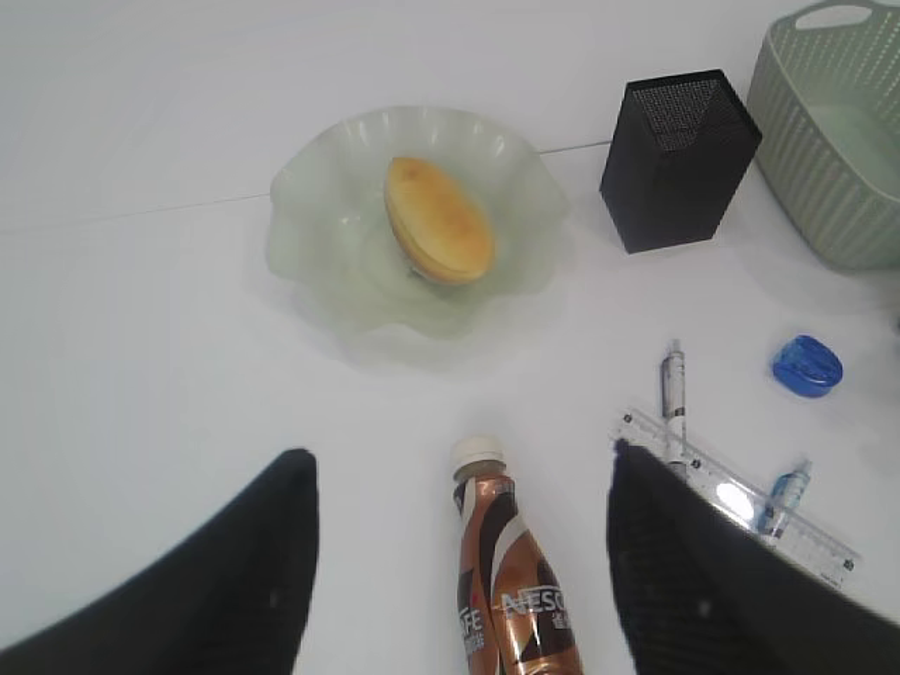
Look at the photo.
Estimate the bread located at (442, 231)'s real width, not how big it looks in the image. Use cm. Leave out the unit.
=> 6
Given the white cap located at (476, 449) and the bottle located at (513, 618), return the one farther from the camera.
=> white cap
